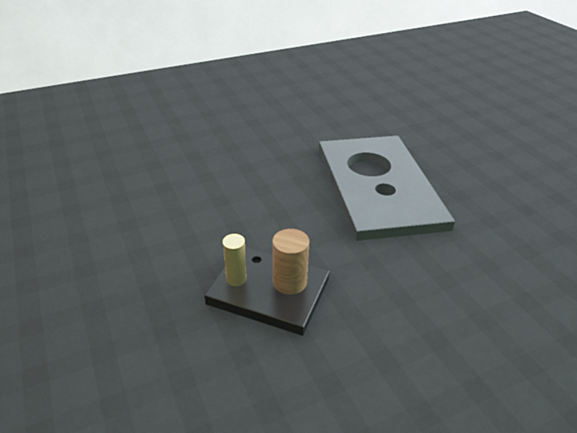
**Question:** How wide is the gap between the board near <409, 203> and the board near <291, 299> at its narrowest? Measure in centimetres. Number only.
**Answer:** 5.1

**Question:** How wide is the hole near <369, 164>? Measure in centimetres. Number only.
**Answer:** 4.2

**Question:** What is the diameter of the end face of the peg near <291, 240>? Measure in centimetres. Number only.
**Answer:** 2.5

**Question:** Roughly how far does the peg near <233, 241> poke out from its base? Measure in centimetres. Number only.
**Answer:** 3.7

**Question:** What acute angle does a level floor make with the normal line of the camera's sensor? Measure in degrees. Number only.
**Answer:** 39

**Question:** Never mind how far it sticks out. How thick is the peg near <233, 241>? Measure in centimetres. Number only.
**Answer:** 1.5

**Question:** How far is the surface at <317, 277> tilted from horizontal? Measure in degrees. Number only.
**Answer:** 0

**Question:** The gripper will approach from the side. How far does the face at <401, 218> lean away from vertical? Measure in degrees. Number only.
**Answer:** 90

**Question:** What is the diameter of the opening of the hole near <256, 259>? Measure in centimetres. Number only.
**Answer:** 0.8

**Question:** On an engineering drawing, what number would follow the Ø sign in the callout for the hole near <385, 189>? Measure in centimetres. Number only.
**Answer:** 1.9

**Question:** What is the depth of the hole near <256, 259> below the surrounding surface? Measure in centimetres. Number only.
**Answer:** 0.4

